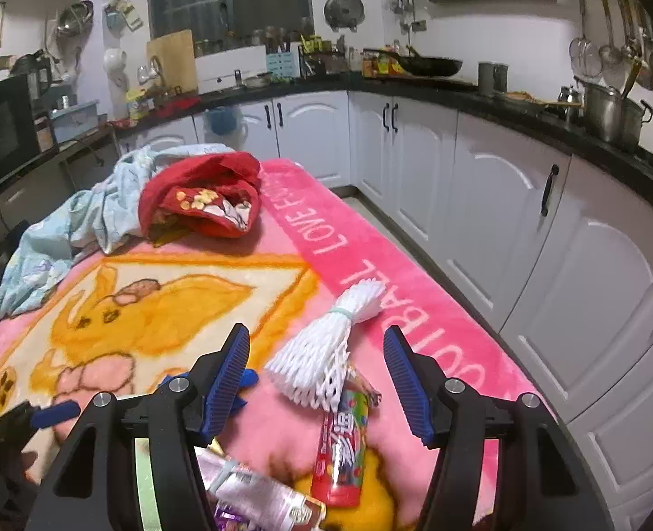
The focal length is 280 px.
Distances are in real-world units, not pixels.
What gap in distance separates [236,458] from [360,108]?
146.9cm

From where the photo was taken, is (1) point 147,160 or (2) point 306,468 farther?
(1) point 147,160

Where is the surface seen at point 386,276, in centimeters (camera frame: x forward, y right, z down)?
(32.8, 7.2, 1.3)

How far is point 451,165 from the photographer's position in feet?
2.603

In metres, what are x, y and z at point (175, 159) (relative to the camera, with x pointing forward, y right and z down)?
(0.458, -0.296, -0.209)

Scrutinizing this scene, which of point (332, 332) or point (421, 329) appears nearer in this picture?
point (332, 332)

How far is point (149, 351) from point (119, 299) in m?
0.124

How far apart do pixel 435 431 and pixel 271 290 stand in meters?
0.272

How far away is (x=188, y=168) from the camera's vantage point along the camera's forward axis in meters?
0.371

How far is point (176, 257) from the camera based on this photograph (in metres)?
0.377

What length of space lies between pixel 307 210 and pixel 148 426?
1.417 ft

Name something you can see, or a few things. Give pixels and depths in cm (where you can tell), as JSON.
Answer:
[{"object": "red cloth", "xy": [201, 196], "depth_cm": 35.0}, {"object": "red candy tube", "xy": [341, 453], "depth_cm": 15.5}, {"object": "crumpled pale blue cloth", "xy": [71, 232]}, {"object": "purple foil wrapper", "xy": [237, 529]}, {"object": "white foam fruit net", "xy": [319, 354]}]

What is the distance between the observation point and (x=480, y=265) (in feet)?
2.600

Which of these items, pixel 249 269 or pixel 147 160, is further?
pixel 147 160

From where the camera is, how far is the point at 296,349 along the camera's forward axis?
190 mm

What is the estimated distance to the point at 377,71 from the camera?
152.2cm

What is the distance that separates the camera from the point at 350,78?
136.4cm

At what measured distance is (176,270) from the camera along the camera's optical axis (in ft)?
1.158
